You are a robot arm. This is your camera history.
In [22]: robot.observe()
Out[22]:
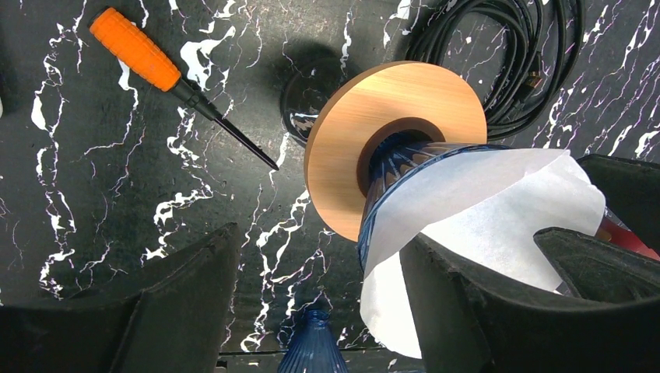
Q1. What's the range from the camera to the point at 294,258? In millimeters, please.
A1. 403

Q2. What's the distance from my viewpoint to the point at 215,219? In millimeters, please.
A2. 350

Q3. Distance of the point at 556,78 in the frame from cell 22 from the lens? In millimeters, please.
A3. 366

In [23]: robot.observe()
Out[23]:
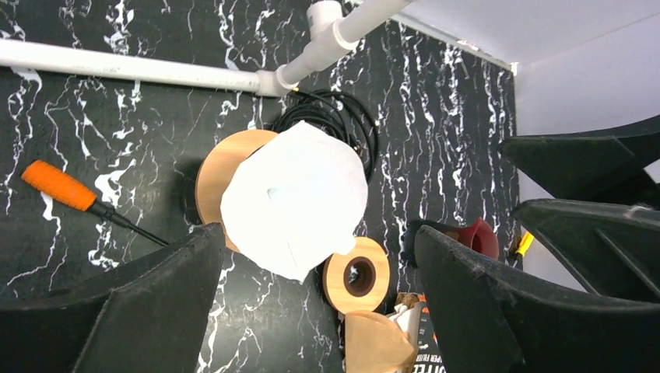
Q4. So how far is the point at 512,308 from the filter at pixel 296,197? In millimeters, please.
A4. 174

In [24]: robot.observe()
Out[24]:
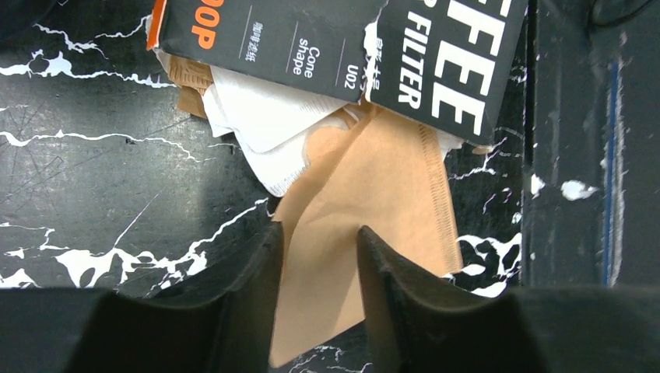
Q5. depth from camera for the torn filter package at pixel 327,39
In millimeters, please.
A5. 115

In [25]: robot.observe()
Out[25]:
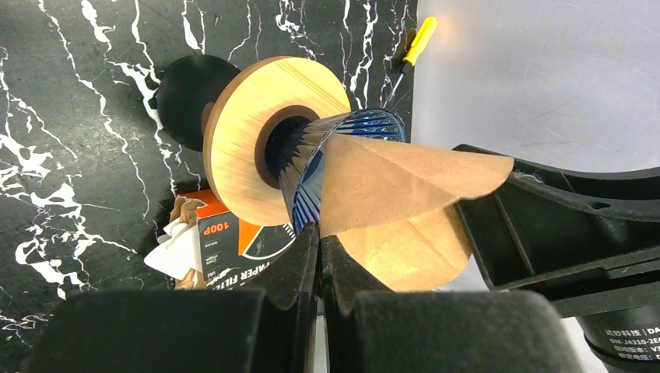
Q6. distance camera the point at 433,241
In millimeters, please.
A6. 176

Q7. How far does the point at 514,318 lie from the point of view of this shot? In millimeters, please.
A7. 32

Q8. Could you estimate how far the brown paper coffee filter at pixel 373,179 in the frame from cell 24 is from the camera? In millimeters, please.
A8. 143

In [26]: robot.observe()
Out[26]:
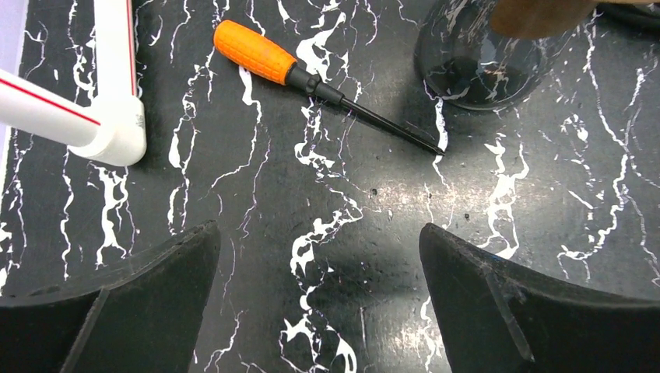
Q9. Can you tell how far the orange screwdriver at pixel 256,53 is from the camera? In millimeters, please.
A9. 235

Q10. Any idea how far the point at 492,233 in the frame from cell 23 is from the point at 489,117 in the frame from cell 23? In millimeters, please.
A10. 357

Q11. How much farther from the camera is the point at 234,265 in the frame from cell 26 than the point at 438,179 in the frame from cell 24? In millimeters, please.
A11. 84

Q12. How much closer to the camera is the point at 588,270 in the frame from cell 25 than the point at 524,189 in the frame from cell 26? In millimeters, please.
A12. 65

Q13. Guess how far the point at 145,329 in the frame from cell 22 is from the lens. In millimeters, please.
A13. 72

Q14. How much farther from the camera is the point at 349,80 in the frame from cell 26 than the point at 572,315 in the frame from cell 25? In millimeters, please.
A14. 86

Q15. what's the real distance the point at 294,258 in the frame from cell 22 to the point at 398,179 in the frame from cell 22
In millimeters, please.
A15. 287

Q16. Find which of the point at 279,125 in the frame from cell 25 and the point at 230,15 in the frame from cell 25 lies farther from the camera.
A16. point at 230,15 in the frame from cell 25

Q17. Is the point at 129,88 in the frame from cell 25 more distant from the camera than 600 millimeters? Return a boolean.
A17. False

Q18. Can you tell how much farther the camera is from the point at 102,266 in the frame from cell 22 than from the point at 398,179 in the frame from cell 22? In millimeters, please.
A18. 201

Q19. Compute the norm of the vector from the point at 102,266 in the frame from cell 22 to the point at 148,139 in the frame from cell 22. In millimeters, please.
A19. 149

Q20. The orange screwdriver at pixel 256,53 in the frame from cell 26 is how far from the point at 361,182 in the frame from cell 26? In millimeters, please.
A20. 117

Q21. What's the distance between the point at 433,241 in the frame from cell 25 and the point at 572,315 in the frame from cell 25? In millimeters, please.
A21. 76

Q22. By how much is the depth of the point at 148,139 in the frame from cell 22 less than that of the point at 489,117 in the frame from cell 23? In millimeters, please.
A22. 480

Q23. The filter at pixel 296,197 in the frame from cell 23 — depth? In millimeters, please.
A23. 235

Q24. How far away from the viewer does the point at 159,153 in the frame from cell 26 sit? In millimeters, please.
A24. 261

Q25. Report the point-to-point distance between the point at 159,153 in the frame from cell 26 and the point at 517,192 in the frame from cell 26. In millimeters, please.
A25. 263

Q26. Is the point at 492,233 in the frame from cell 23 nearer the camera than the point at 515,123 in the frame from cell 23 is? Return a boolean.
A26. True

